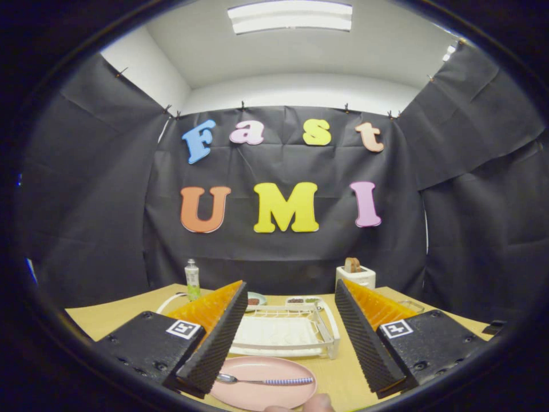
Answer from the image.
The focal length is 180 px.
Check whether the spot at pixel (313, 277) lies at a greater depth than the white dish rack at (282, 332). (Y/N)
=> Y
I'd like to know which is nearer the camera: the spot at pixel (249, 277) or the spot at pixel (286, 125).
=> the spot at pixel (249, 277)
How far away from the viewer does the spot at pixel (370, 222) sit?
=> about 95.2 cm
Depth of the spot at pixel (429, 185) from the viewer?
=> about 84.1 cm
